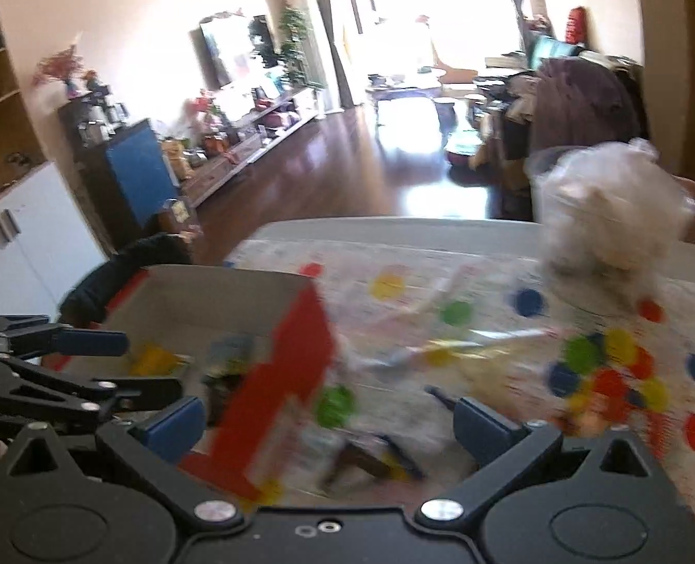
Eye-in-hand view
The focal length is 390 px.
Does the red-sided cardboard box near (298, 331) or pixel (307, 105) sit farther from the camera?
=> Between the red-sided cardboard box near (298, 331) and pixel (307, 105), the one lying at greater depth is pixel (307, 105).
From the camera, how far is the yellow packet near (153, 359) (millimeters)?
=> The distance from the camera to the yellow packet near (153, 359) is 440 mm.
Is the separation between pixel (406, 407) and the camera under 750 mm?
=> Yes.
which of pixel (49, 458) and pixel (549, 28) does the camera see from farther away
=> Of pixel (49, 458) and pixel (549, 28), the one farther from the camera is pixel (549, 28).
